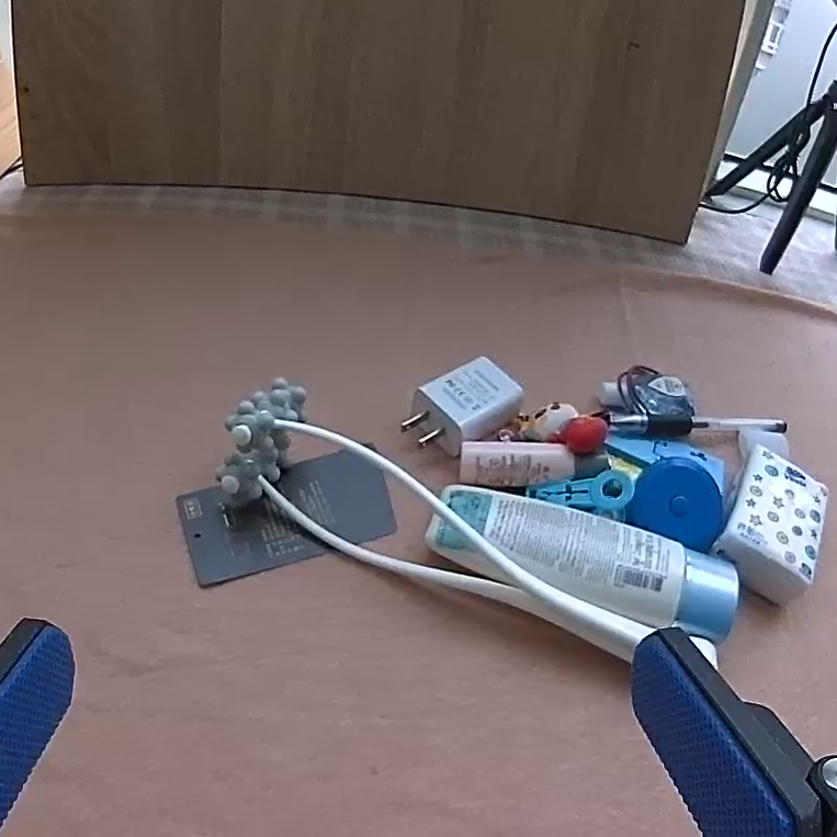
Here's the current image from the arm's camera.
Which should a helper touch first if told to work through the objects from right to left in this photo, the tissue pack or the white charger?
The tissue pack.
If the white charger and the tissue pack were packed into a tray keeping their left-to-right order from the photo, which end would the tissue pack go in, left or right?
Right.
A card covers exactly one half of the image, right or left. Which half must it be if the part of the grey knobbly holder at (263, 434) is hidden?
Left.
